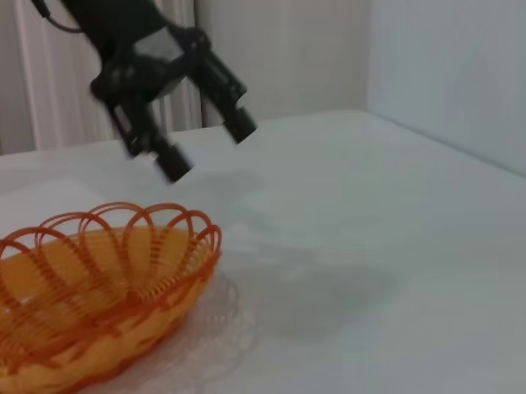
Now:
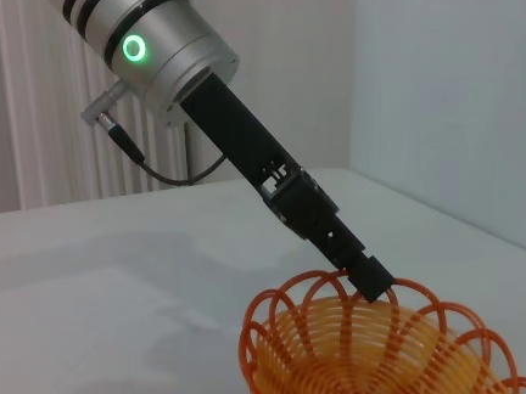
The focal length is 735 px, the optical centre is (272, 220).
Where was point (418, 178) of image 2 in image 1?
[435, 116]
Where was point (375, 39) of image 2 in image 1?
out of view
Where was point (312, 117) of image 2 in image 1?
[327, 63]
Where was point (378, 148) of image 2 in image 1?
[395, 88]
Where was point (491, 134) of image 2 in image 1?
[510, 68]
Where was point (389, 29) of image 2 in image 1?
out of view
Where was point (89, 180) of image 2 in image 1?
[103, 131]
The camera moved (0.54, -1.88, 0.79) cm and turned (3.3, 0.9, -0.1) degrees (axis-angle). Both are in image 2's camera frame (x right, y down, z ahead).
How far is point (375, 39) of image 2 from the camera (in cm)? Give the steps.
In image 1: out of view, so can't triangulate
Estimated depth ≈ 79.1 cm
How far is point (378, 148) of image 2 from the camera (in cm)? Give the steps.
In image 1: (395, 88)
Lens distortion: small
Without the rotation = (395, 88) rotated by (-3.3, -0.9, 0.1) degrees = (382, 132)
Parallax in y = 132 - 148 = -16 px
Pixels from centre = 132 - 220 = -88 px
Depth = (focal length * move down - pixels from centre * move ahead) / parallax = (735 * (-1.88) - (-88) * 0.79) / (-16) = (-1381.8 - (-69.52)) / (-16) = -1312.28 / (-16) = 82.0 cm
